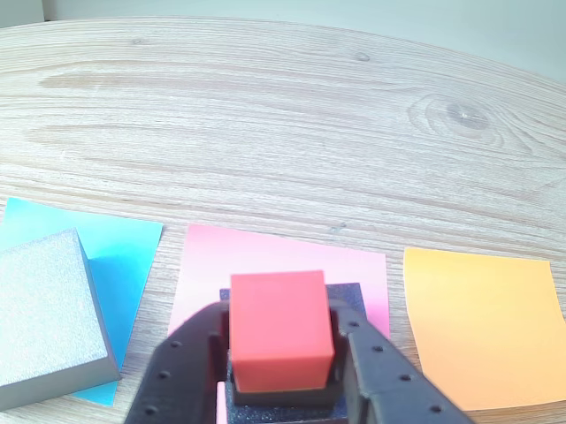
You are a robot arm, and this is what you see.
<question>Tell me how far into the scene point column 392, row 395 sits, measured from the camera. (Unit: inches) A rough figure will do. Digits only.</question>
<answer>3</answer>
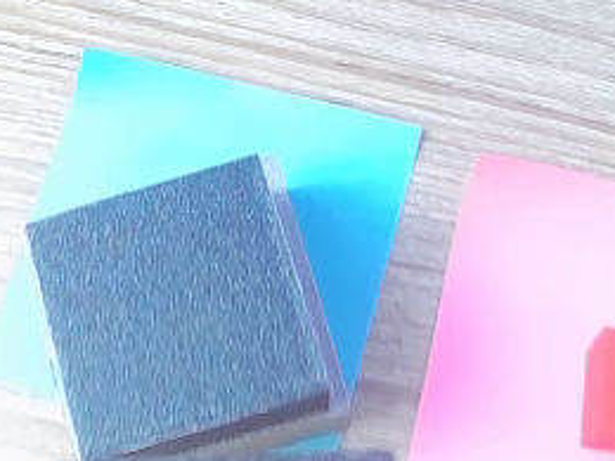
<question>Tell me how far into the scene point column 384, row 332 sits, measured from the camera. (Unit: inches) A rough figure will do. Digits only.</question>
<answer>12</answer>
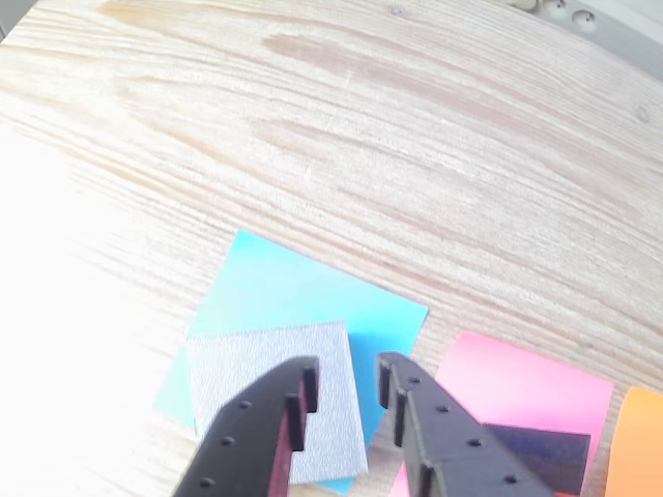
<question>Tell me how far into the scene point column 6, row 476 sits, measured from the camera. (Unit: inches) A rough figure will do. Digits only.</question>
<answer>9</answer>
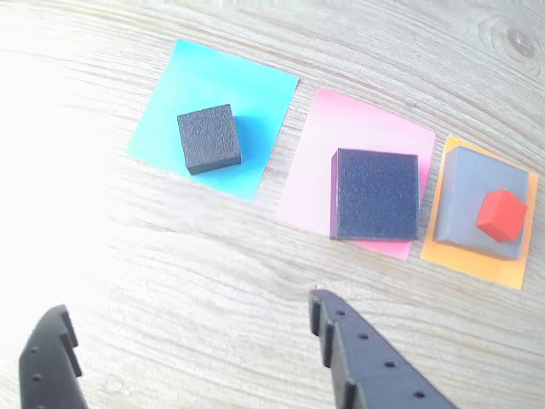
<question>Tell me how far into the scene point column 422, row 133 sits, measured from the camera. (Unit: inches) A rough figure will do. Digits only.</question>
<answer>13</answer>
